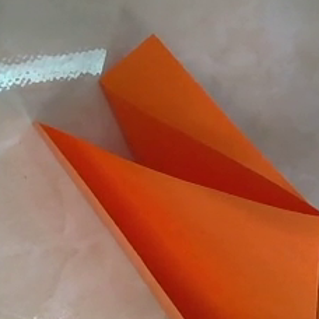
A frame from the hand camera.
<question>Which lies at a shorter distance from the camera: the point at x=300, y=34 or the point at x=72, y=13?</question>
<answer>point at x=72, y=13</answer>
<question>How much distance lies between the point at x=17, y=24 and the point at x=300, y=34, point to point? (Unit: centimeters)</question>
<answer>10.1</answer>
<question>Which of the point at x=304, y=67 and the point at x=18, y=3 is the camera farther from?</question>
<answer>point at x=304, y=67</answer>
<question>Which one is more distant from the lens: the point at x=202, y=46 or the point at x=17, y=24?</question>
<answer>point at x=202, y=46</answer>
